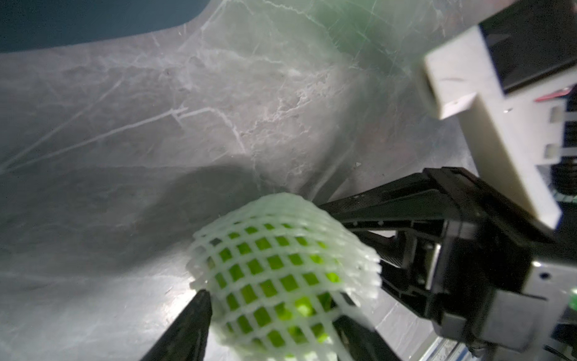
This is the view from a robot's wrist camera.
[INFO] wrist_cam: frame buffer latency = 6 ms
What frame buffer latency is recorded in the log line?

6 ms

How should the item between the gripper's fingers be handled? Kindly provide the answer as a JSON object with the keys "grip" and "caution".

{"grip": "gentle but secure", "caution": "avoid squeezing hard, and keep the fingers from snagging in the openings of the covering"}

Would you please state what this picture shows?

The picture shows a black robotic gripper at a bright green object covered in white netting, above a grey veined surface, with part of a dark blue object at the upper left.

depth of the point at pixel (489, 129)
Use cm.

~10.4 centimetres

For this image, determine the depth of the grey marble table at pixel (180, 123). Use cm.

~12.0 centimetres

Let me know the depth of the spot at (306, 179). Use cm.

~16.5 centimetres

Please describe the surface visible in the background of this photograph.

The background is a grey surface with a marble-like pattern of pale veins.

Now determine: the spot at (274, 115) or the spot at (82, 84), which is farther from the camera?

the spot at (274, 115)

